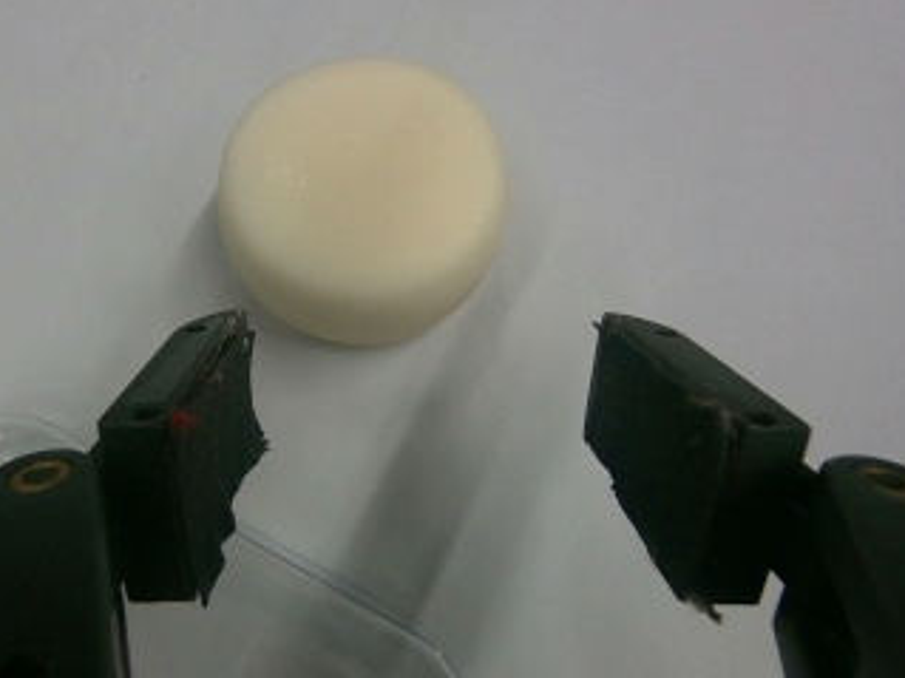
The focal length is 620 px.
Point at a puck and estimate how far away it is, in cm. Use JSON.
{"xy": [361, 197], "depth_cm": 13.1}
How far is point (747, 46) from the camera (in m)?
0.184
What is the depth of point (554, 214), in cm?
16.8
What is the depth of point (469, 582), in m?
0.140
